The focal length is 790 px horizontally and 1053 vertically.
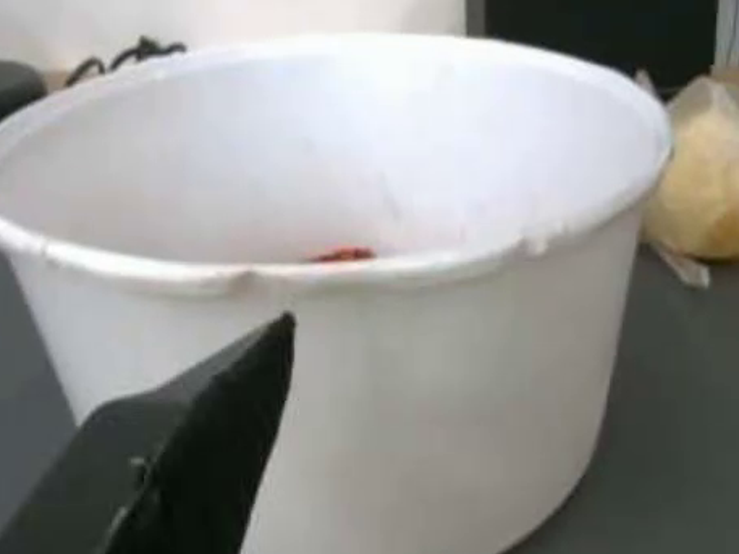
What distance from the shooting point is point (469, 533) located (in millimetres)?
235

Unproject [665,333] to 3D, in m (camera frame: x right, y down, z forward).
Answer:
(0.134, 0.018, 0.340)

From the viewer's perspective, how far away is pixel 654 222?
0.393 meters

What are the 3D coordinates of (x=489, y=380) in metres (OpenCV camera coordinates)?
(0.032, 0.021, 0.209)

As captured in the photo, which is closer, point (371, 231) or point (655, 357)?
point (655, 357)

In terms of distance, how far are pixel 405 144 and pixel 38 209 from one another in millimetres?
158

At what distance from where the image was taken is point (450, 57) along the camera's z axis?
0.369 metres

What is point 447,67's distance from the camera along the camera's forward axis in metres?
0.370

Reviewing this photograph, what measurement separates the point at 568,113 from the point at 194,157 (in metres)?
0.162

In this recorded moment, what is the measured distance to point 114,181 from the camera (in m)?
0.334

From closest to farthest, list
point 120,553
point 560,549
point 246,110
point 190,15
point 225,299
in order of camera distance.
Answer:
point 120,553 < point 225,299 < point 560,549 < point 246,110 < point 190,15

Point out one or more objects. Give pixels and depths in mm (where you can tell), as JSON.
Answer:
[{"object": "small knotted clear bag", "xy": [722, 186]}, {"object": "white round bowl", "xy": [338, 297], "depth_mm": 188}]

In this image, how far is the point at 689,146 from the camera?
14.98 inches

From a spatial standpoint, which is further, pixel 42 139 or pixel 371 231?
pixel 371 231

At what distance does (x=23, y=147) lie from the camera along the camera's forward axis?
0.975 feet

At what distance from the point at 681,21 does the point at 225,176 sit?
0.422m

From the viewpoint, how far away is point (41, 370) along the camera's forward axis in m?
0.358

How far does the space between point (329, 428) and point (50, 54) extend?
28.56 inches
